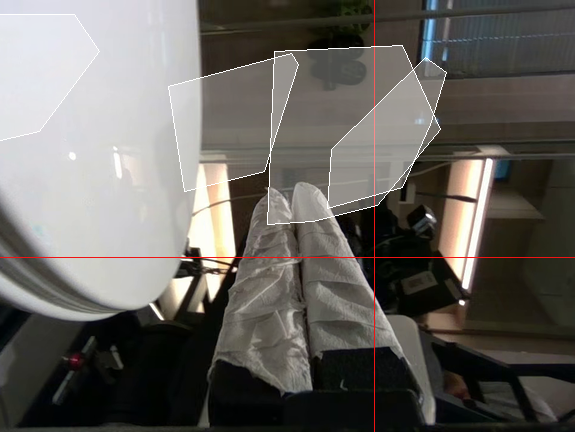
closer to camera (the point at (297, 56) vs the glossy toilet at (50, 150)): the glossy toilet at (50, 150)
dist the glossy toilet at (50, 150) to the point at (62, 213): 0.04 m
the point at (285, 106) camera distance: 1.59 m
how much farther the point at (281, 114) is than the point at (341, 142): 0.39 m
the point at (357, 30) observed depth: 1.45 m
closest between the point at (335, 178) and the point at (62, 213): the point at (62, 213)
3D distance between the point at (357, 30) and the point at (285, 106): 0.38 m
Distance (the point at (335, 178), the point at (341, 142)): 0.14 m
